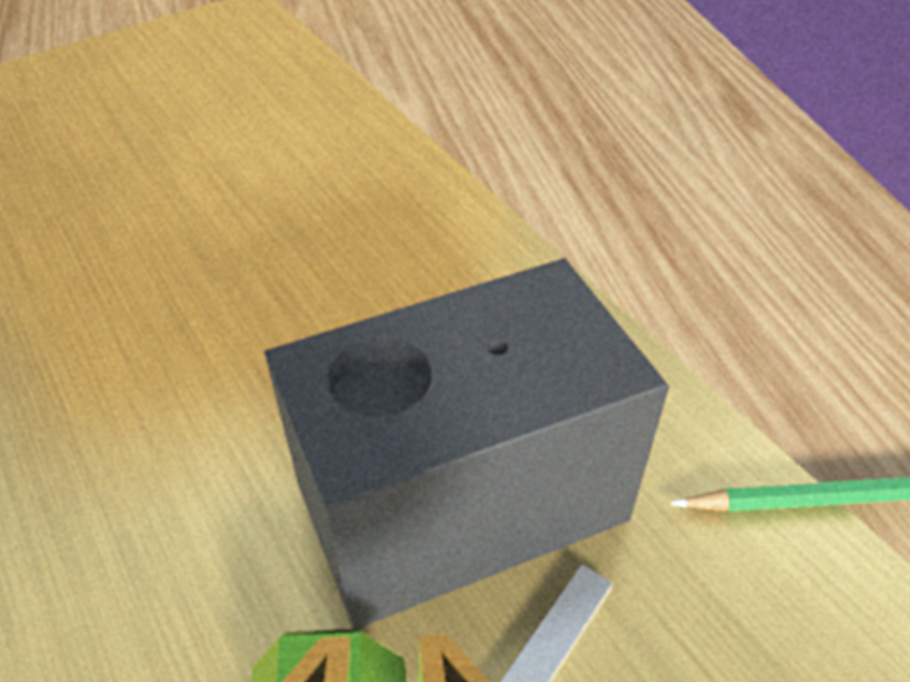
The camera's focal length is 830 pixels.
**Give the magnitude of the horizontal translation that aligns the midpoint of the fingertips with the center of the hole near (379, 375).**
roughly 7.9cm

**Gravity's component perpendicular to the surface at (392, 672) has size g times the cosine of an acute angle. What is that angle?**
roughly 60°

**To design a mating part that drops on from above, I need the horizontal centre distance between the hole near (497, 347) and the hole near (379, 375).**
roughly 2.9cm

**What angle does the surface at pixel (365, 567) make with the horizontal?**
roughly 90°

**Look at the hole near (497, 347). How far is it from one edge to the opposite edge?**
roughly 0.5cm

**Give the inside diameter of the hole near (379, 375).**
roughly 2.5cm

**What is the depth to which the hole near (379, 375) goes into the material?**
roughly 0.8cm

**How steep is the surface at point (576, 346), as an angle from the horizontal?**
roughly 0°

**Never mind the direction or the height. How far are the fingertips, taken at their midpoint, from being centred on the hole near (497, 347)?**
roughly 9.0cm

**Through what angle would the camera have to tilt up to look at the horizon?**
roughly 46°

